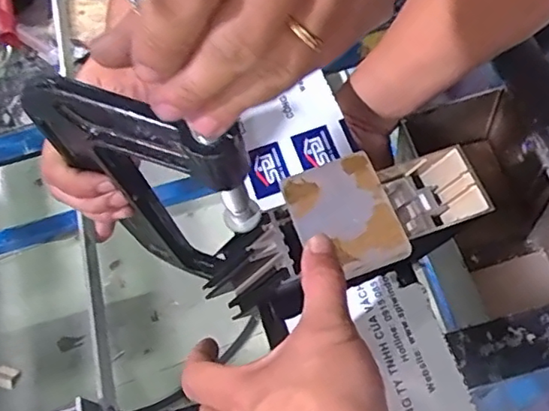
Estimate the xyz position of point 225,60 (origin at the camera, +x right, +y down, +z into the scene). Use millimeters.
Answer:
(-16, -48, 191)

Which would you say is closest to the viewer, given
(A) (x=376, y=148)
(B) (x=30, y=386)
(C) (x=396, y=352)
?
(C) (x=396, y=352)

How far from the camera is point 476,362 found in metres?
0.413

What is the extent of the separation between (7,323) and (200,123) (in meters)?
1.281

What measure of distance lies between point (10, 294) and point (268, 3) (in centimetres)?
134.4

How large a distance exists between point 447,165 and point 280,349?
0.170 metres

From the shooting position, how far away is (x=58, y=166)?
377 mm

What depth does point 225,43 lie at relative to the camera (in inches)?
7.33

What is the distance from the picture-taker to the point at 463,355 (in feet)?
1.368

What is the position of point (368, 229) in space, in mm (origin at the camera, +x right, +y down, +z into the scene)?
(57, 15, 354)

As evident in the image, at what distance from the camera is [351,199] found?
0.364 m

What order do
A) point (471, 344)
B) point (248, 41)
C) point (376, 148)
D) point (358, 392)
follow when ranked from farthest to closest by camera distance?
point (376, 148), point (471, 344), point (358, 392), point (248, 41)

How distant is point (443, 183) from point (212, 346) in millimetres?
191

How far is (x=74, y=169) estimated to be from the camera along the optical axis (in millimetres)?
376

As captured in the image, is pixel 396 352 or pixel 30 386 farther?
pixel 30 386

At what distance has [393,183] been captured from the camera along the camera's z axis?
39.6 centimetres

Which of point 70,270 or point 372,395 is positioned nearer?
point 372,395

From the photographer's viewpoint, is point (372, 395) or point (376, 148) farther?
point (376, 148)

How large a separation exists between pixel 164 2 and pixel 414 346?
10.97 inches

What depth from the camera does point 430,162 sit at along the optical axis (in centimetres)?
39.1

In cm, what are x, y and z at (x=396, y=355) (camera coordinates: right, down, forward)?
(7.8, 9.6, 37.1)

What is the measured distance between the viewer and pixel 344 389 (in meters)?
0.283

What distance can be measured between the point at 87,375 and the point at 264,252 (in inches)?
42.33
